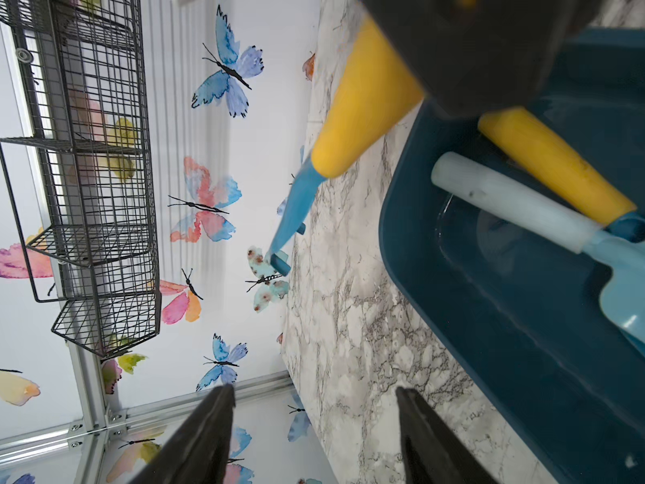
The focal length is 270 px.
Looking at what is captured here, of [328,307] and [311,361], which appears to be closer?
[328,307]

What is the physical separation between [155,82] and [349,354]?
0.488m

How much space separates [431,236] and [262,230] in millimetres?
385

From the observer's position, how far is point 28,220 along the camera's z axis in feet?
1.232

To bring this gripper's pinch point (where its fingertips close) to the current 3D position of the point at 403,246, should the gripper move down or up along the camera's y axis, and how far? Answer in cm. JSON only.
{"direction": "up", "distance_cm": 4.8}

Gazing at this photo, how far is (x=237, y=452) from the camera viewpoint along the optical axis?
0.549 meters

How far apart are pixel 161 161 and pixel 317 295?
0.340 meters

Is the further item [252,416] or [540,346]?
[252,416]

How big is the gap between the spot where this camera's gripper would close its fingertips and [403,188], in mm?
163

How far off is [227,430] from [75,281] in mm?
466

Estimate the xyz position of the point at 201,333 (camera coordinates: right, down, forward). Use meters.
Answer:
(-0.261, 0.186, 0.571)

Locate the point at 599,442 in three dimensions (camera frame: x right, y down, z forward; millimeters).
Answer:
(158, 107, 160)

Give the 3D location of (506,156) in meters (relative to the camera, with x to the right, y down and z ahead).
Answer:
(0.133, -0.058, 0.204)

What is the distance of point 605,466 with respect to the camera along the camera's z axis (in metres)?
0.153

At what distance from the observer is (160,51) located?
0.405m

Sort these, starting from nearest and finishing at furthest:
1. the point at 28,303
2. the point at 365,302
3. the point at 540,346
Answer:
the point at 540,346 < the point at 365,302 < the point at 28,303

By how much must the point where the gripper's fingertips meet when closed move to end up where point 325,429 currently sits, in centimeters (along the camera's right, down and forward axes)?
(0.8, 25.3, 37.4)

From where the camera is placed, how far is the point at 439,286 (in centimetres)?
24.4

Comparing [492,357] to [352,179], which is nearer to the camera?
[492,357]

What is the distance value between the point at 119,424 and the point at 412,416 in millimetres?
697

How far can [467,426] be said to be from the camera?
24.5cm

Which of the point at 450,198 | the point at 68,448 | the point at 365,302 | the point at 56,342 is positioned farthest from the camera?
the point at 68,448

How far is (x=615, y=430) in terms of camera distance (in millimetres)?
160

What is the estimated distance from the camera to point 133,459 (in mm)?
502

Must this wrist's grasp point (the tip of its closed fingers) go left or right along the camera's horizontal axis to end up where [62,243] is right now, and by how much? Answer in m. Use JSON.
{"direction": "left", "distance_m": 0.371}

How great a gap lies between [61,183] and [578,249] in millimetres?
559

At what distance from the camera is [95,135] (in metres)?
0.373
